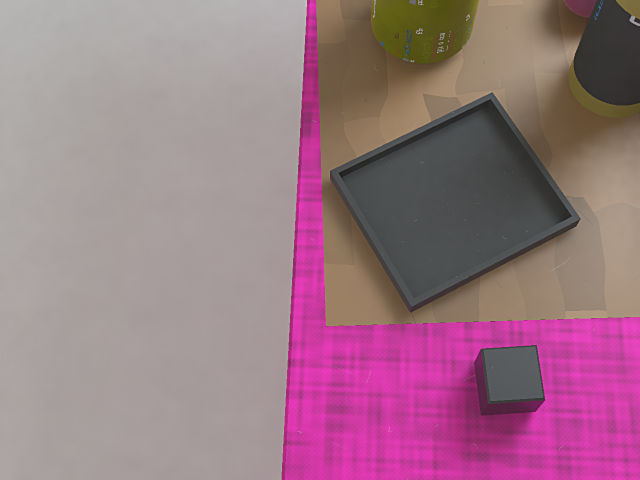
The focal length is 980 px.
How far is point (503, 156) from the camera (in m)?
0.597
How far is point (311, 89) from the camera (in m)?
0.621
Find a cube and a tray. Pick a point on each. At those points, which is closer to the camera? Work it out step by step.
Cube: at (509, 380), depth ≈ 51.6 cm
Tray: at (453, 200), depth ≈ 58.6 cm
Compare the depths: 51.6 < 58.6
Closer to the camera: cube
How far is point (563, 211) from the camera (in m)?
0.580
